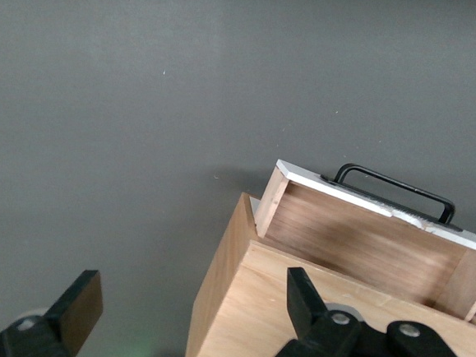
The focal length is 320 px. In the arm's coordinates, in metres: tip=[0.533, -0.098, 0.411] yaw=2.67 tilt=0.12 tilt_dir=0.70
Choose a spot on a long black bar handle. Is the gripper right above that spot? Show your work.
Long black bar handle: pixel (447, 215)
Going straight down, the gripper lands at: (221, 156)
Offset right in the image: about 0.312 m
Offset up in the image: about -0.061 m
Image right, in the arm's axes = (cos(yaw), sin(yaw)) = (cos(2.67), sin(2.67)) = (-0.891, 0.454)
Image up, in the arm's axes = (-sin(yaw), cos(yaw)) = (-0.454, -0.891)
Move = offset right * image right + offset up * image up = 0.312 * (-0.891, 0.454) + (-0.061) * (-0.454, -0.891) = (-0.250, 0.196) m
Target = tip + move = (0.533, -0.098) + (-0.250, 0.196) = (0.283, 0.098) m
Distance to move = sqrt((-0.250)^2 + 0.196^2) = 0.318 m
Lined up (within 0.02 m)? 0.318 >= 0.02, so no
